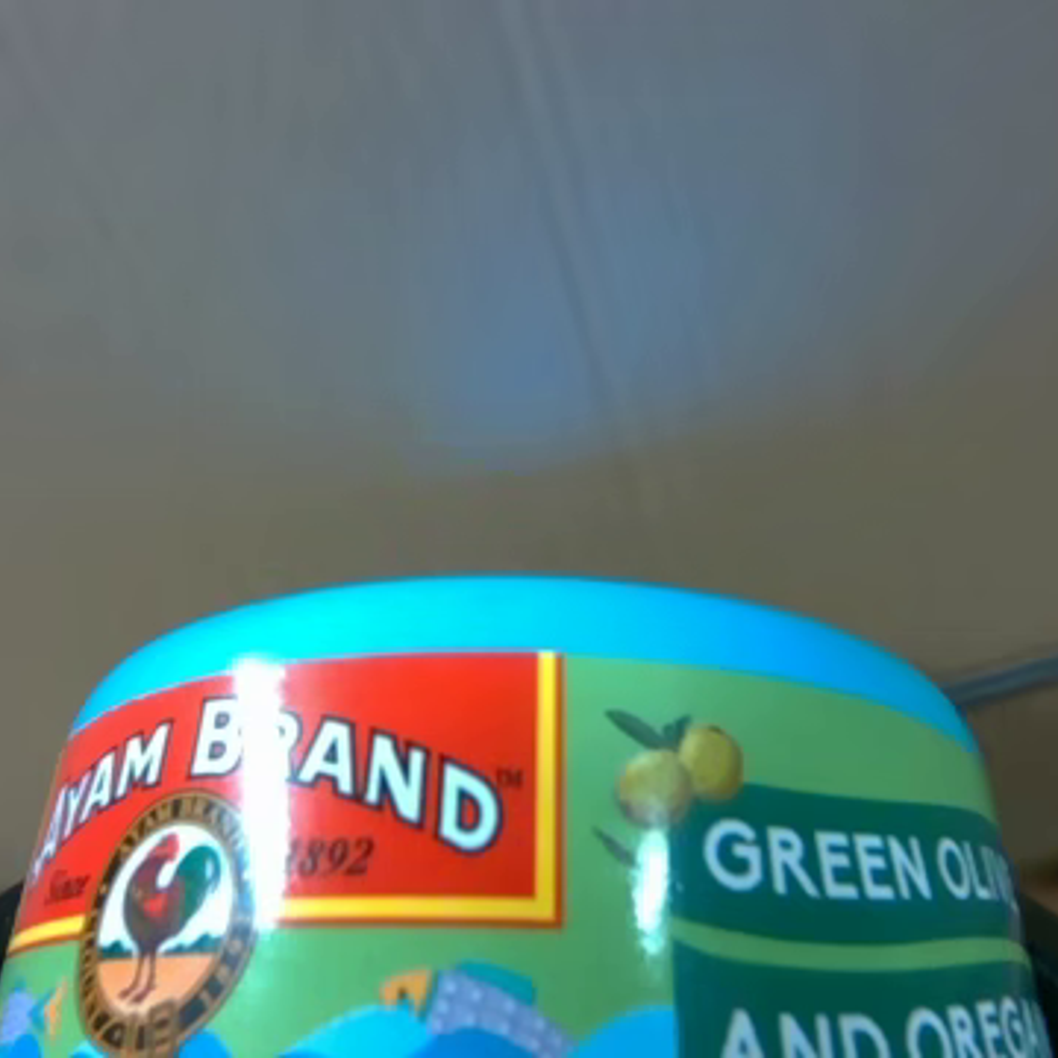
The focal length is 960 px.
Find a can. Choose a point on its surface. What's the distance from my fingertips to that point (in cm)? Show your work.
Where the fingertips would meet: pixel (520, 876), depth: about 9.5 cm
Can: pixel (542, 818), depth: about 4.7 cm
Ahead = object depth - fingertip depth = 4.7 - 9.5 = -4.8 cm
Right of the fingertips: about 0.1 cm
Down from the fingertips: about -2.0 cm
Distance = sqrt(ahead^2 + right^2 + down^2) = sqrt((-4.8)^2 + 0.1^2 + (-2.0)^2) = 5.2 cm
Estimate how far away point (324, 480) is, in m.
0.198
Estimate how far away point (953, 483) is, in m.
0.169
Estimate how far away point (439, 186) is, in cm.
15.8
